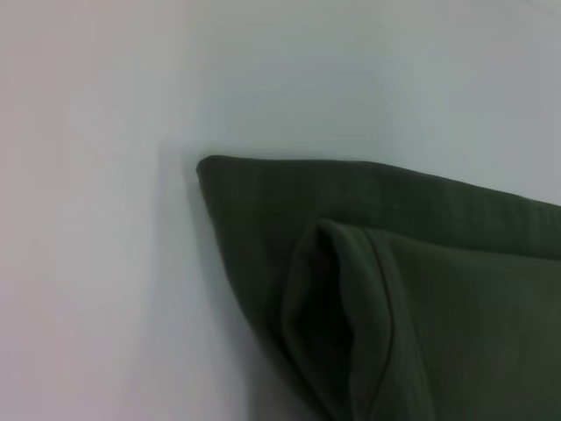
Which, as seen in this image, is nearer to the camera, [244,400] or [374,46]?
[244,400]

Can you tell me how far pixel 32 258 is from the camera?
0.546 feet

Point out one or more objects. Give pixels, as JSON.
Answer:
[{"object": "shirt", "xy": [438, 263]}]

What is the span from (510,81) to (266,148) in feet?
0.682

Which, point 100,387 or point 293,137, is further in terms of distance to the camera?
point 293,137

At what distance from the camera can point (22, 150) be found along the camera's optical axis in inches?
6.84

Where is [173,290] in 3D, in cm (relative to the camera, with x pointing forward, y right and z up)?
(18.6, -3.5, -2.7)

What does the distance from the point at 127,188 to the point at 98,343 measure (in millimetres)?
54

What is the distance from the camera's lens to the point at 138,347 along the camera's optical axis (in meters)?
0.174

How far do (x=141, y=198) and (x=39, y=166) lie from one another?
0.034m

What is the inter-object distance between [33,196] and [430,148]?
198 mm

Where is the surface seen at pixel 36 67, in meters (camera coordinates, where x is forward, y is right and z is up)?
(0.185, -0.082, 0.050)

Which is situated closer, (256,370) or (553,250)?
(256,370)

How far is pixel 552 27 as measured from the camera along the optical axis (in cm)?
40.1

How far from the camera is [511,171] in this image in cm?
31.8

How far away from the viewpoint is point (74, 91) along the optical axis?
189 millimetres

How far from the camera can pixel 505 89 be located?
0.343 meters

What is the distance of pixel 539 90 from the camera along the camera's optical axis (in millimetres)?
364
